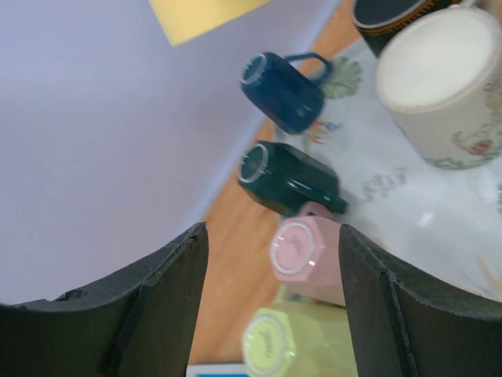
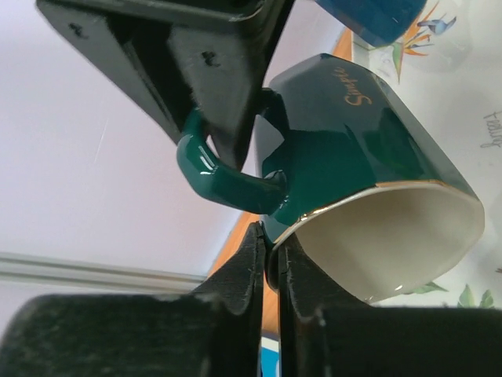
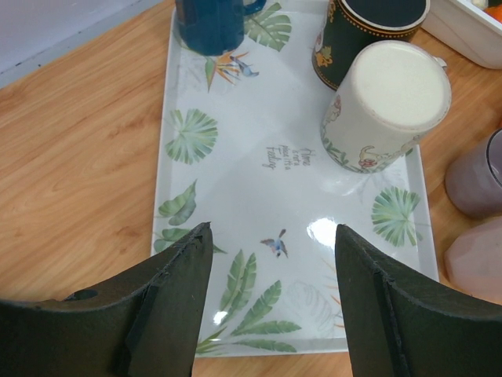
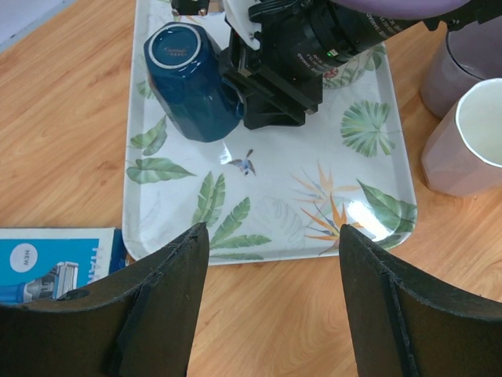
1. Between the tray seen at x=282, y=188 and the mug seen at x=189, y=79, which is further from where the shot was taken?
The tray
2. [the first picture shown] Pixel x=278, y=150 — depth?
37.2 centimeters
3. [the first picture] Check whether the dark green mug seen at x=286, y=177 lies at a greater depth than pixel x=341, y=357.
Yes
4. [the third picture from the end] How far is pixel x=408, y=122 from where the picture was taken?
13.5 centimeters
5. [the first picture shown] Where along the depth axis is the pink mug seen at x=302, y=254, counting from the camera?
28.8 centimeters
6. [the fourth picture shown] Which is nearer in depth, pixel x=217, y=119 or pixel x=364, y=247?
Pixel x=364, y=247
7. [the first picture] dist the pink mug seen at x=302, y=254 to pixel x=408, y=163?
17.6 centimeters
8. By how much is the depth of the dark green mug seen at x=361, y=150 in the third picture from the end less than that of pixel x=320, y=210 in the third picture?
27.1 centimeters
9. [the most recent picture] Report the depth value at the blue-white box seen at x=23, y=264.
35.2 centimeters
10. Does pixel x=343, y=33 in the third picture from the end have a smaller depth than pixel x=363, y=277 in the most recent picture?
No
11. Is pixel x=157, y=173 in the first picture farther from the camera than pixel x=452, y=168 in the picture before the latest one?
Yes
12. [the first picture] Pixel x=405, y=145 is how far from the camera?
37.8 centimeters
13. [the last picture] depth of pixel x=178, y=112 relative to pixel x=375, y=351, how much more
23.5 centimeters
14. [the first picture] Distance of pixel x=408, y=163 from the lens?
36.7 centimeters
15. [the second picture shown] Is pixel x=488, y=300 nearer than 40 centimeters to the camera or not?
Yes
